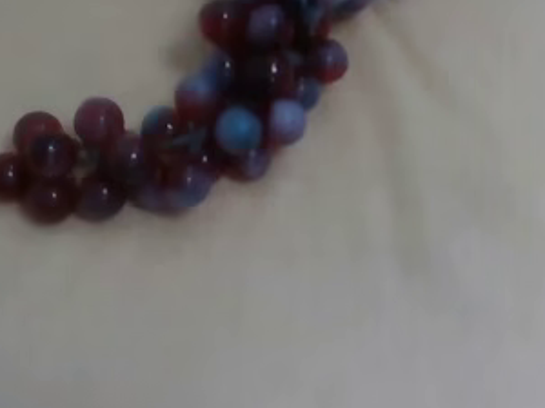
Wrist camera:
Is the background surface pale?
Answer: Yes, the surface is a pale cream colour.
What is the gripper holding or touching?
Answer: No gripper is visible in the photo, so nothing can be seen being held or touched.
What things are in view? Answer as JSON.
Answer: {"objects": ["bunch of dark red and bluish round beads or grapes", "cream cloth-like surface"]}
Give me the range from the camera to pixel (422, 267). Tell me briefly.
Answer: Maybe 40.8 cm.
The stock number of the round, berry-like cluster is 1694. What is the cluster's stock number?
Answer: The cluster's stock number is 1694.
